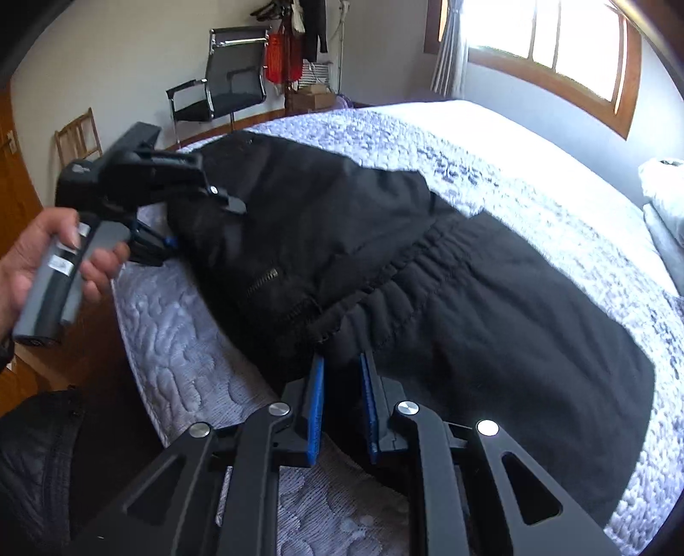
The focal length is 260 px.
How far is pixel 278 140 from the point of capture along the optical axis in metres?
0.310

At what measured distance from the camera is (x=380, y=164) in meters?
0.401

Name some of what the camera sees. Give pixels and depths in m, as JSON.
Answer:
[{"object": "black padded pants", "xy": [492, 308], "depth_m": 0.133}, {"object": "grey quilted bed cover", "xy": [180, 342], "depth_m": 0.182}, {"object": "black chair", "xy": [222, 86], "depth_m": 1.187}]

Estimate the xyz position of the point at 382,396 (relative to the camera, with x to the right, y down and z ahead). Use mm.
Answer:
(14, 36, 85)

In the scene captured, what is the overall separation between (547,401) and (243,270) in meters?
0.210

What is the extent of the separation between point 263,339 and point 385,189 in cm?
17.3

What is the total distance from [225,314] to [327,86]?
8.579 feet

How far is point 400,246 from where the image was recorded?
174 mm

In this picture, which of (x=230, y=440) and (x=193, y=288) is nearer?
(x=230, y=440)

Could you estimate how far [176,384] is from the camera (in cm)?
16.1

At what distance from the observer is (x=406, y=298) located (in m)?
0.140

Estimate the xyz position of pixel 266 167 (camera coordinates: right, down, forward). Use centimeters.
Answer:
(-8.6, -14.2, 26.8)

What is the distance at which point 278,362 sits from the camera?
15.0 centimetres

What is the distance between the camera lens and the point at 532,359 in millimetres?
111

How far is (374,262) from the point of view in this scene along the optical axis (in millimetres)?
166

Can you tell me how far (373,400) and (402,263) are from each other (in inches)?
3.83

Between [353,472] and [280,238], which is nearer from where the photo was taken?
[353,472]

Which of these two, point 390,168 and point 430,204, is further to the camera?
point 390,168
